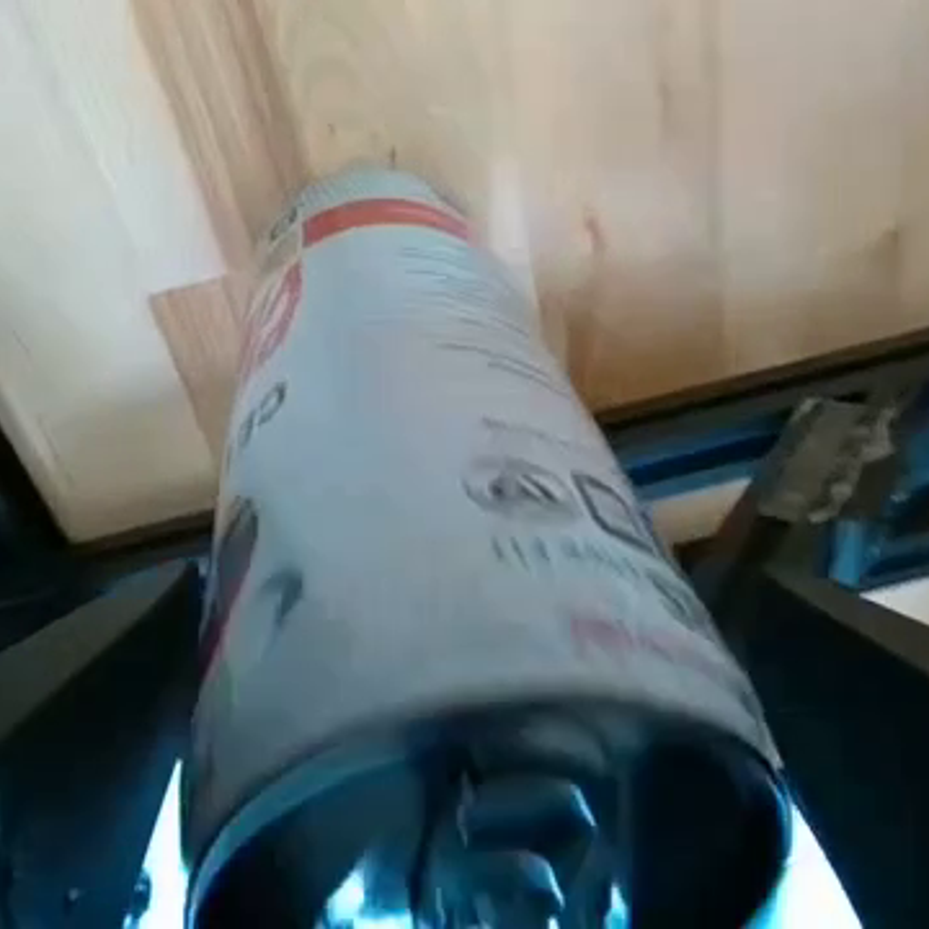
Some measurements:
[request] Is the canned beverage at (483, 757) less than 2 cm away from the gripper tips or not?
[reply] No
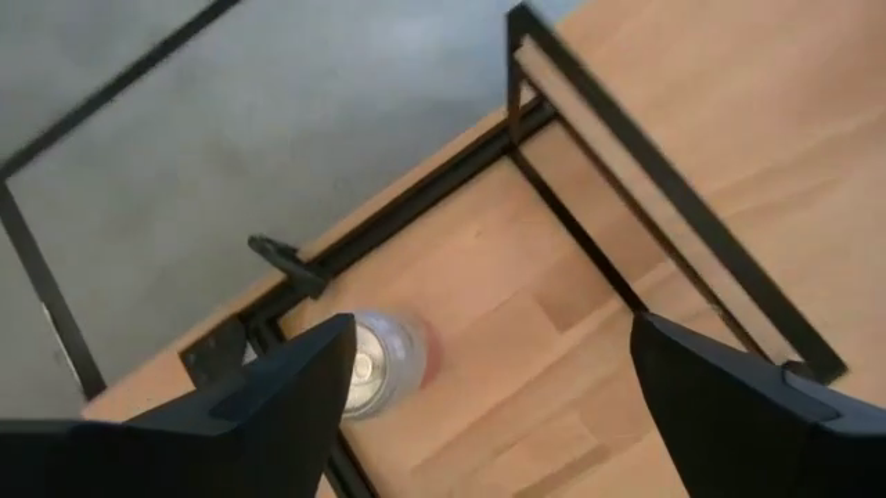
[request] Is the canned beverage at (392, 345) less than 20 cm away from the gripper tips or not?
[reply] Yes
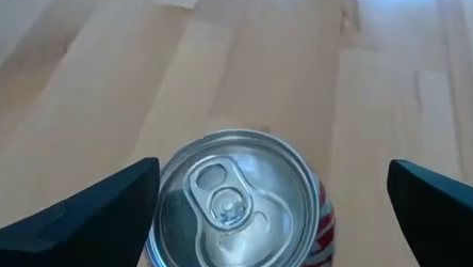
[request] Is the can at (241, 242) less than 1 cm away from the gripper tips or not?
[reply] No
